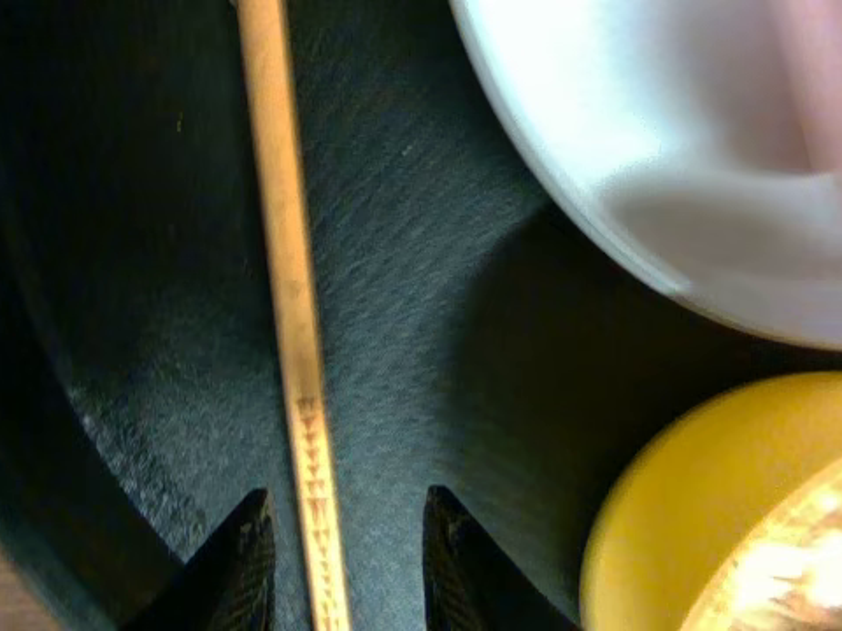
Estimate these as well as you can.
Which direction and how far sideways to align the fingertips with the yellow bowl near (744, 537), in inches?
right by 2.7 in
